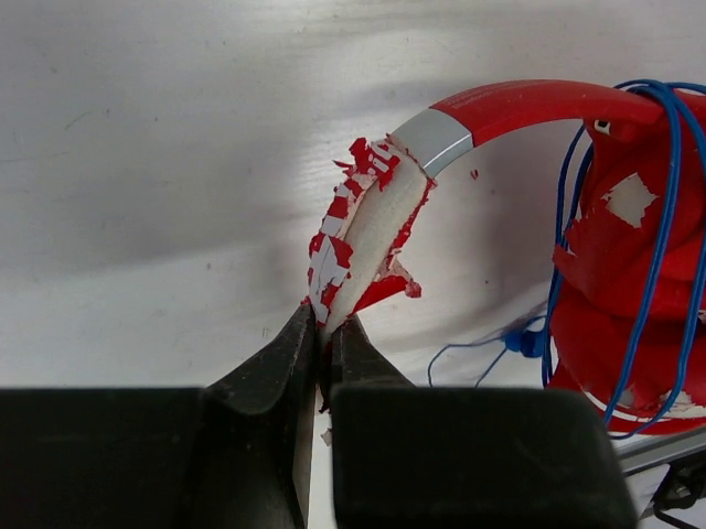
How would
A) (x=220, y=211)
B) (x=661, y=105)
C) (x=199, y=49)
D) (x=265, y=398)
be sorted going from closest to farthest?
(x=265, y=398)
(x=661, y=105)
(x=199, y=49)
(x=220, y=211)

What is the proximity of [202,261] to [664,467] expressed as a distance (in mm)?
459

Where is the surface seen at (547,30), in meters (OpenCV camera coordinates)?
(0.083, -0.098, 0.175)

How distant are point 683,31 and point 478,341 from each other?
176 millimetres

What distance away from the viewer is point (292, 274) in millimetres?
199

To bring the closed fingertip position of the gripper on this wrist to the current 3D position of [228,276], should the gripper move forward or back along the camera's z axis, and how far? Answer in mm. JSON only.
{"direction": "forward", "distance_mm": 42}

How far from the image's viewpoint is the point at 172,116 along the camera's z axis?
155mm

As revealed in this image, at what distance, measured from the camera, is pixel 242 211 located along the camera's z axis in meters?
0.178

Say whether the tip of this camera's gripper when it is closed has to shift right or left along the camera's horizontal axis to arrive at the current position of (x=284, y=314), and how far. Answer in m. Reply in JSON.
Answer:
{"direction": "left", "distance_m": 0.024}

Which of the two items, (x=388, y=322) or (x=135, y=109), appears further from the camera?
(x=388, y=322)

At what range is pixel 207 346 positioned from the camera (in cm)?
20.6

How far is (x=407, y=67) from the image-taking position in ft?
0.551

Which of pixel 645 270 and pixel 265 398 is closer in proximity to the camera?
pixel 265 398

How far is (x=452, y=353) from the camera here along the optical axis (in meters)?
0.252

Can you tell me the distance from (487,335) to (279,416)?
21.4cm

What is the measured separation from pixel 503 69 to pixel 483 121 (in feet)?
0.303

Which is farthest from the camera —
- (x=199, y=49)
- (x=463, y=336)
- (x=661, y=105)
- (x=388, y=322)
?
(x=463, y=336)

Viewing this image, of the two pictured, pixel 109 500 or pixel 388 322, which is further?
pixel 388 322

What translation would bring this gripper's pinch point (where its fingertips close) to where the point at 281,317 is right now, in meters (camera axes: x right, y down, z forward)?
(-0.025, 0.007, 0.060)

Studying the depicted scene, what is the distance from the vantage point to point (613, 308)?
0.153 m

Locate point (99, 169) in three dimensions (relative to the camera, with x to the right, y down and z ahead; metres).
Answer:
(-0.089, -0.036, 0.157)

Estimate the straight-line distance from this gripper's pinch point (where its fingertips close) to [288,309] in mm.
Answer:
62

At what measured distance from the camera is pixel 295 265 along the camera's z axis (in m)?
0.197

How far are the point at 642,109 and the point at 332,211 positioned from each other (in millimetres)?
89

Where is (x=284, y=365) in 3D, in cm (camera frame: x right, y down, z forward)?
(-1.3, 2.1, 9.2)

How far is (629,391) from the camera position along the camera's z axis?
6.20 inches
